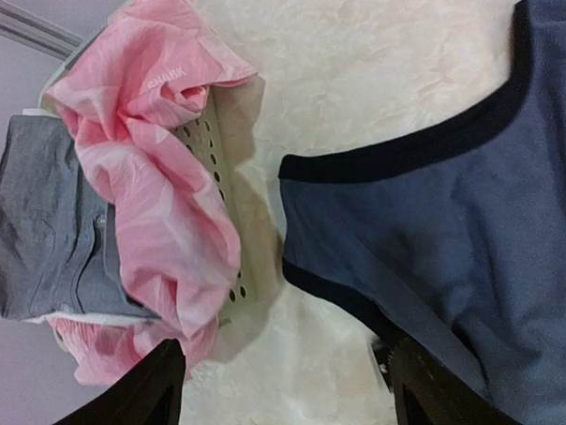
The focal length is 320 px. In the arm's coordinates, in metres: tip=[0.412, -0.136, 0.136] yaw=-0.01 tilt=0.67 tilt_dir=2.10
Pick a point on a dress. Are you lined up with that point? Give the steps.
Dress: at (476, 228)
Going straight down, the gripper lands at: (355, 295)
Error right in the picture ≈ 0.082 m
Error up in the picture ≈ 0.043 m
Picture right, in the arm's axes = (cos(yaw), sin(yaw)) = (cos(-0.01), sin(-0.01)) = (1.000, -0.010)
Picture up, in the arm's axes = (-sin(yaw), cos(yaw)) = (0.010, 1.000)
Move = error right · picture right + error up · picture up = 0.082 · (1.000, -0.010) + 0.043 · (0.010, 1.000) = (0.082, 0.042) m
New position = tip + move = (0.412, -0.136) + (0.082, 0.042) = (0.494, -0.094) m
Length of the move = √(0.082² + 0.042²) = 0.092 m
Lined up (within 0.02 m)? 0.092 ≥ 0.02, so no
